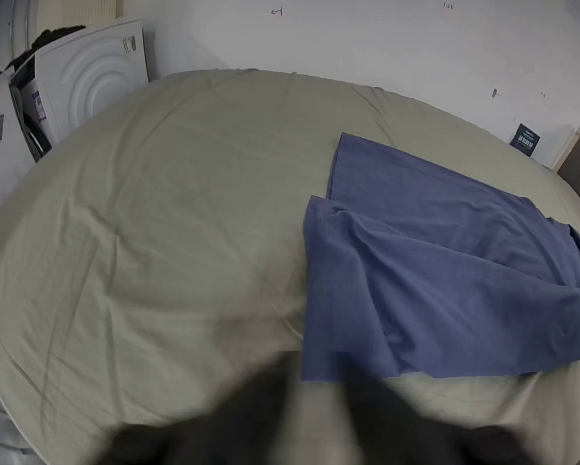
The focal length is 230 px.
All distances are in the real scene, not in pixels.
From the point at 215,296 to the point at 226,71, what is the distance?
0.638 m

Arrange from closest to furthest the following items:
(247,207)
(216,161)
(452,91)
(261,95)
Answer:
(247,207) → (216,161) → (261,95) → (452,91)

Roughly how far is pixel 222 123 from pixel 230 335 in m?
0.292

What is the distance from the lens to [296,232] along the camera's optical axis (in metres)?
0.201

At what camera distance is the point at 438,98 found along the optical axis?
0.739 m

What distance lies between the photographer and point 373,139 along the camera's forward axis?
354mm

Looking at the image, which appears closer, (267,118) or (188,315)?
(188,315)

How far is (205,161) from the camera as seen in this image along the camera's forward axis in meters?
0.249

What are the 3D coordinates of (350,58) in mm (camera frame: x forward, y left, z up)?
(735, -218, 707)

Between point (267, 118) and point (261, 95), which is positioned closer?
point (267, 118)

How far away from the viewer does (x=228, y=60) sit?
2.351 ft

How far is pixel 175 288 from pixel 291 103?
38.9 centimetres

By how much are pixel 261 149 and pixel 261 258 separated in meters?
0.158

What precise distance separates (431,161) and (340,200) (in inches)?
10.01

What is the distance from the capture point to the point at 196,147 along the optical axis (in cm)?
26.6

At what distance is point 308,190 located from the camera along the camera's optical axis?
0.783ft

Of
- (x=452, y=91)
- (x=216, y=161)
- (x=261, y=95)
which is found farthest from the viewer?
(x=452, y=91)

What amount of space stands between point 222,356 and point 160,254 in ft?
0.317

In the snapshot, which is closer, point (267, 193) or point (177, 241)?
point (177, 241)

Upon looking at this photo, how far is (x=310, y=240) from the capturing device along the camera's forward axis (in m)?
0.193

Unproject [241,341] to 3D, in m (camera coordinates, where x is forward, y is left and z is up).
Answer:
(0.141, 0.034, -0.072)

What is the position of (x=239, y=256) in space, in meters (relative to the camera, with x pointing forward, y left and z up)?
(0.180, 0.040, -0.019)

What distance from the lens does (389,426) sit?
0.149 feet
